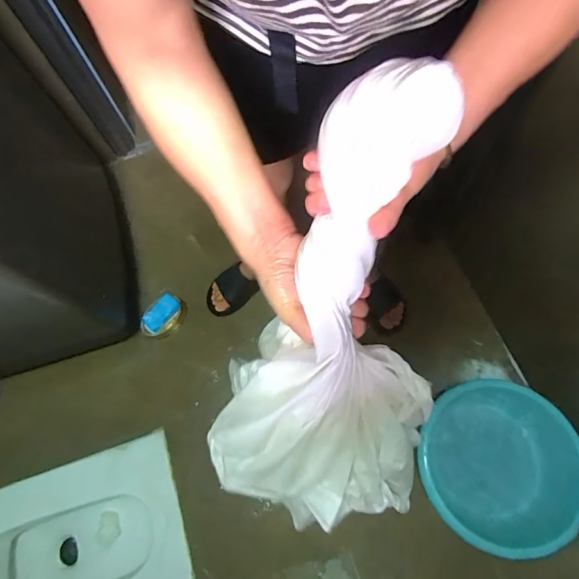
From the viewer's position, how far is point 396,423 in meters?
0.379

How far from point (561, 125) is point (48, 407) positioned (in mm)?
1681

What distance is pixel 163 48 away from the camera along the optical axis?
0.294m

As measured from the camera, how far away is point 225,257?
1.271 meters

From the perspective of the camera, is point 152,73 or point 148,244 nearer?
point 152,73

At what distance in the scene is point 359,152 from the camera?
273 millimetres

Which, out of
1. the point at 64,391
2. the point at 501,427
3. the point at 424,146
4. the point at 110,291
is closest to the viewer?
the point at 424,146

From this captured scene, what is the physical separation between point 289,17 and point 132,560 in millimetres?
1212

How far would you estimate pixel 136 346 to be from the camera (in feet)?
3.644

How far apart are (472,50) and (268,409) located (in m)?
0.356

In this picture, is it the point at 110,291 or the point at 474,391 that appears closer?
the point at 474,391

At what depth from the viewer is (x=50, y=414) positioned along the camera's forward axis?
1.035m

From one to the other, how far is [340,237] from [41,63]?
1.053 m

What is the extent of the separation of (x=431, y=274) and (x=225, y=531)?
965mm

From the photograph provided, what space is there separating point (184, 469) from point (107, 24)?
0.973 m

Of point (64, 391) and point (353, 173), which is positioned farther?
point (64, 391)

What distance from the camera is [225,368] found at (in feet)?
3.693

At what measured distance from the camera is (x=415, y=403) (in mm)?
364

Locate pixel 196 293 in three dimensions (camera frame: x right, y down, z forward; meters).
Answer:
(-0.301, 0.014, 1.227)

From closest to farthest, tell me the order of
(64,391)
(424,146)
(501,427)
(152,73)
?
(424,146)
(152,73)
(501,427)
(64,391)

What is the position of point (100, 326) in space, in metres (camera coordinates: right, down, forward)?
(-0.567, 0.110, 1.131)

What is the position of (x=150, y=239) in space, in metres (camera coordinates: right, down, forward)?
(-0.460, -0.164, 1.246)

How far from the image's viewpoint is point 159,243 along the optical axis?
1252mm
